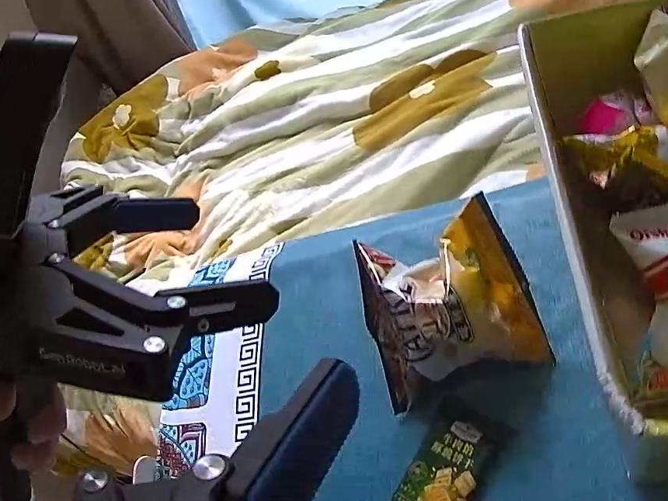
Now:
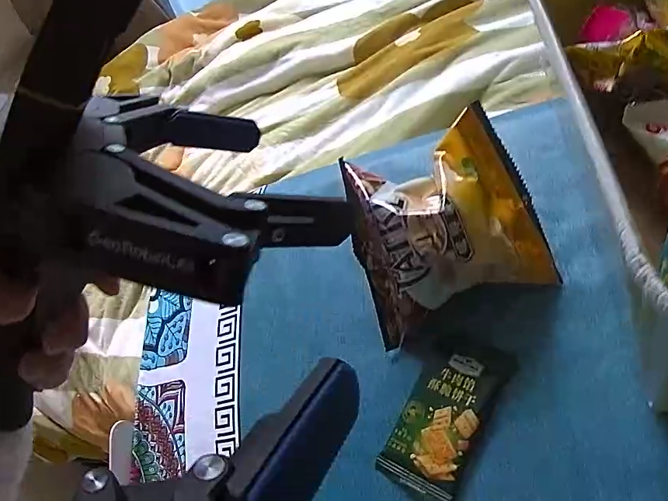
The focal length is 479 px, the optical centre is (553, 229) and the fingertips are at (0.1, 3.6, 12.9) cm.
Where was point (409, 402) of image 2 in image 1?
[414, 461]
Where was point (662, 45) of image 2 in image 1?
[648, 155]
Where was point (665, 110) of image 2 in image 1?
[648, 218]
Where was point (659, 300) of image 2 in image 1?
[620, 414]
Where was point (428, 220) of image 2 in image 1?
[433, 308]
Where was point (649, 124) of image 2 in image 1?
[634, 231]
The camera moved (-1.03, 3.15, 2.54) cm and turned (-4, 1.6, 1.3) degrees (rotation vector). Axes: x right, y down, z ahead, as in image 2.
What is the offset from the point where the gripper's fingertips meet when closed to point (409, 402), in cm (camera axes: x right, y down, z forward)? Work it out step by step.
Match in image 1: (414, 461)
Lens distortion: too large to triangulate
Depth: about 24.9 cm
Right of the camera: about -8.1 cm
Down from the camera: about 9.8 cm
From the fingertips = (right, down, depth) - fingertips = (-8.1, 9.8, 24.9) - (0.1, 3.6, 12.9) = (-8.2, 6.2, 12.0) cm
Between the fingers? no
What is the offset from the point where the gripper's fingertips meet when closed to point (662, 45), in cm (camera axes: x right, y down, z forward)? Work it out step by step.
Match in image 1: (648, 155)
Lens distortion: too large to triangulate
Depth: about 21.4 cm
Right of the camera: about 5.2 cm
Down from the camera: about -8.9 cm
From the fingertips = (right, down, depth) - fingertips = (5.2, -8.9, 21.4) - (0.1, 3.6, 12.9) = (5.1, -12.5, 8.5) cm
Between the fingers? no
